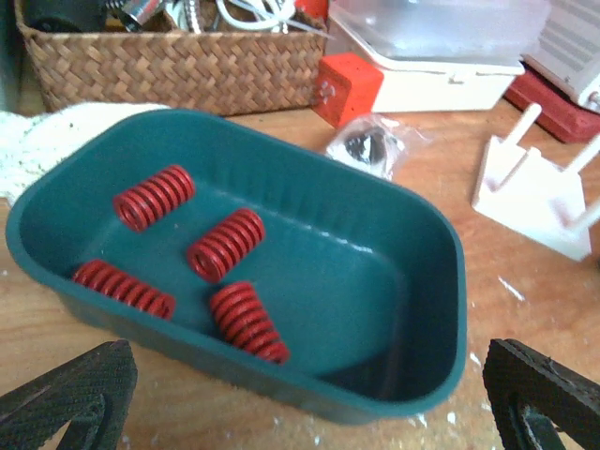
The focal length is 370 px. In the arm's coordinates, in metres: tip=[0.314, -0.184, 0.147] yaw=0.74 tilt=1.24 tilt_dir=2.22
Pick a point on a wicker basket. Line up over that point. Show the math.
Wicker basket: at (169, 61)
Spot straight below the gripper: below the picture
Error right in the picture ≈ -0.109 m
Error up in the picture ≈ 0.273 m
Picture right, in the arm's axes = (cos(yaw), sin(yaw)) = (cos(0.74), sin(0.74)) = (0.738, 0.674)
Picture up, in the arm's axes = (-sin(yaw), cos(yaw)) = (-0.674, 0.738)
Move = error right · picture right + error up · picture up = -0.109 · (0.738, 0.674) + 0.273 · (-0.674, 0.738) = (-0.264, 0.128) m
Target = tip + move = (0.314, -0.184) + (-0.264, 0.128) = (0.050, -0.056) m
Distance to move = √((-0.264)² + 0.128²) = 0.293 m
Lined up to begin with (within 0.02 m)? 0.293 ≥ 0.02, so no
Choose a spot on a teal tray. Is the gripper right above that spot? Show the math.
Teal tray: at (427, 234)
Spot straight below the gripper: below the picture
Error right in the picture ≈ 0.106 m
Error up in the picture ≈ 0.139 m
Picture right, in the arm's axes = (cos(yaw), sin(yaw)) = (cos(0.74), sin(0.74)) = (0.738, 0.674)
Picture up, in the arm's axes = (-sin(yaw), cos(yaw)) = (-0.674, 0.738)
Move = error right · picture right + error up · picture up = 0.106 · (0.738, 0.674) + 0.139 · (-0.674, 0.738) = (-0.015, 0.174) m
Target = tip + move = (0.314, -0.184) + (-0.015, 0.174) = (0.299, -0.010) m
Distance to move = √((-0.015)² + 0.174²) = 0.175 m
Lined up (within 0.02 m)? 0.175 ≥ 0.02, so no
